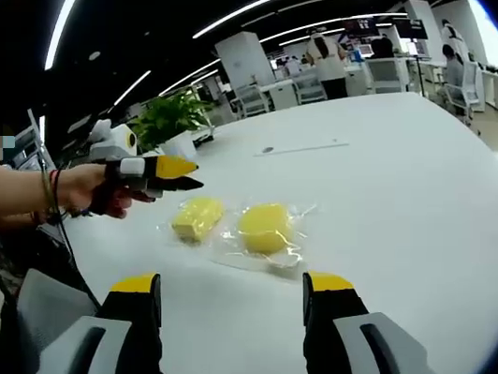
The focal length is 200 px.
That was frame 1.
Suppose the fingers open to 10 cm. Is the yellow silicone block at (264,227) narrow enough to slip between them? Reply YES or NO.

YES

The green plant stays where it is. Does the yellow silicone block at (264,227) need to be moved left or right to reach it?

left

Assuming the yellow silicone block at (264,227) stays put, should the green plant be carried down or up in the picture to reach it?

down

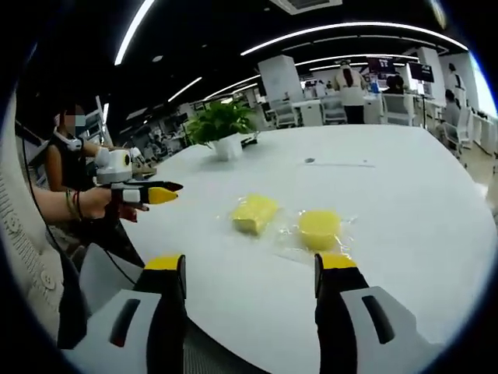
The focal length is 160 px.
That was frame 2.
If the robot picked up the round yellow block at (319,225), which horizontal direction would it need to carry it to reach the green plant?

left

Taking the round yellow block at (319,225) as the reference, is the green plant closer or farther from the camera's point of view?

farther

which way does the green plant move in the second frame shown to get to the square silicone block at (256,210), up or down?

down

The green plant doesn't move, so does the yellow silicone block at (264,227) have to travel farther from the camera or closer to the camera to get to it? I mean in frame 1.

farther

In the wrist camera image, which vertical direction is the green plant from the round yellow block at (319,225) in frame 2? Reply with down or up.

up

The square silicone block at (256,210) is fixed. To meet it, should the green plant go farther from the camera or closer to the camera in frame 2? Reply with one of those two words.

closer

